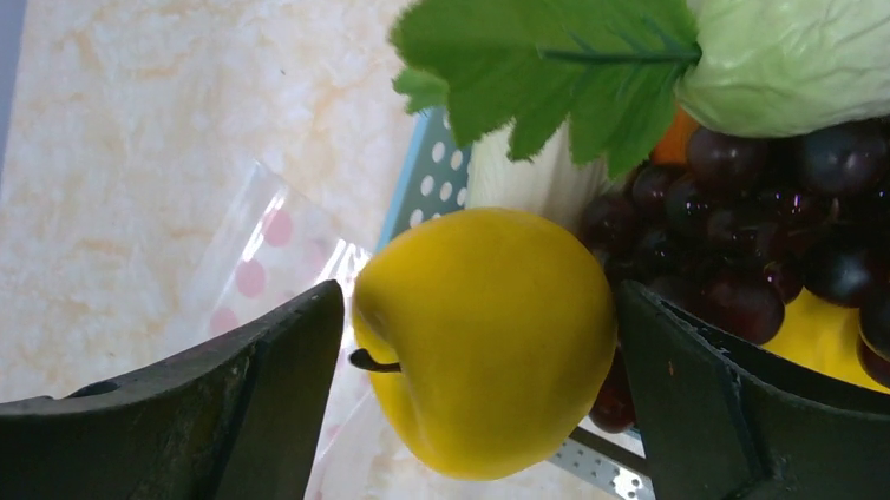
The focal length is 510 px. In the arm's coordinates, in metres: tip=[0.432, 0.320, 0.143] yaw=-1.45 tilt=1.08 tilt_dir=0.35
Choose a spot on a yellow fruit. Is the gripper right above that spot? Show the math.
Yellow fruit: at (484, 308)
Spot straight below the gripper: (480, 290)
Gap right in the picture ≈ 0.012 m
Gap up in the picture ≈ -0.004 m
Picture right, in the arm's axes = (cos(yaw), sin(yaw)) = (cos(-1.45), sin(-1.45)) = (0.121, -0.993)
Picture up, in the arm's axes = (-sin(yaw), cos(yaw)) = (0.993, 0.121)
Move = gap right * picture right + gap up * picture up = 0.012 * (0.121, -0.993) + (-0.004) * (0.993, 0.121) = (-0.003, -0.012) m
Target = tip + move = (0.432, 0.320) + (-0.003, -0.012) = (0.429, 0.308) m
Length of the move = sqrt((-0.003)^2 + (-0.012)^2) = 0.012 m
Lined up (within 0.02 m)? 0.012 < 0.02, so yes
